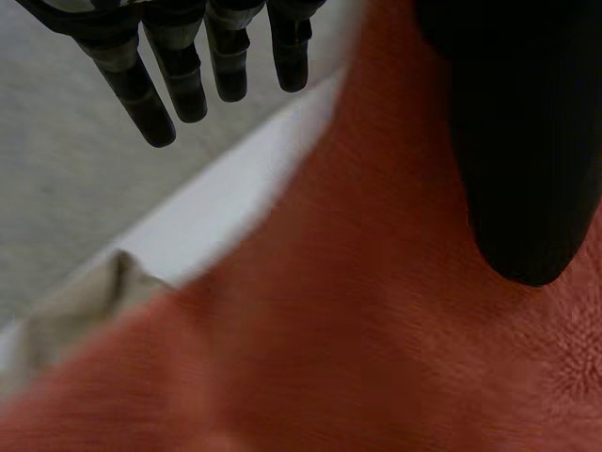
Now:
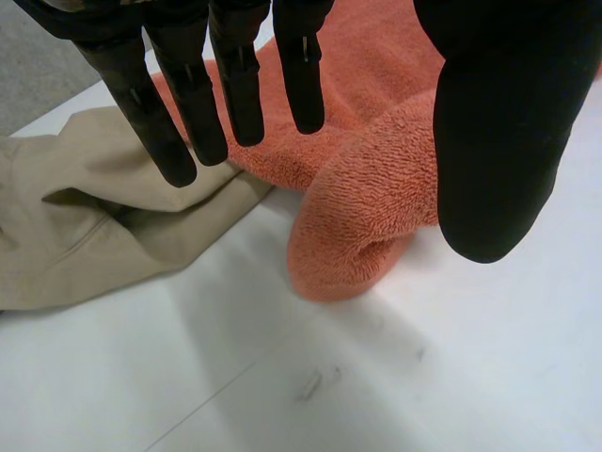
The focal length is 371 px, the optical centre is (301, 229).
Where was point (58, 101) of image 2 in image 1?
[0, 326]
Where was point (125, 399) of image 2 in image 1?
out of view
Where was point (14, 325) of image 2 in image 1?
out of view
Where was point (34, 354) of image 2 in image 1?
out of view
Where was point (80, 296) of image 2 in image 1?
out of view
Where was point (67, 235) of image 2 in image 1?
out of view
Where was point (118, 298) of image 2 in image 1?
out of view
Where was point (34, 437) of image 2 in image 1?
out of view
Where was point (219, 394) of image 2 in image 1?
out of view
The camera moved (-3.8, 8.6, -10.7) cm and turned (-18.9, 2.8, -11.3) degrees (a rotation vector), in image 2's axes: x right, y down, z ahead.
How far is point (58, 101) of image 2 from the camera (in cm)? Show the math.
In image 1: (0, 326)
Lens distortion: small
Without the rotation = (0, 326) rotated by (18.9, -2.8, 11.3) degrees = (-31, 139)
Parallax in x = -31 - 58 = -89 px
Pixels from centre = -31 - 301 = -332 px
Depth = (focal length * move right - pixels from centre * move ahead) / parallax = (371 * (-3.8) - (-332) * (-10.7)) / (-89) = (-1409.8 - 3552.4) / (-89) = -4962.2 / (-89) = 55.8 cm
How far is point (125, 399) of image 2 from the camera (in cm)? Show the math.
In image 1: out of view, so can't triangulate
Estimated depth: about 20.5 cm
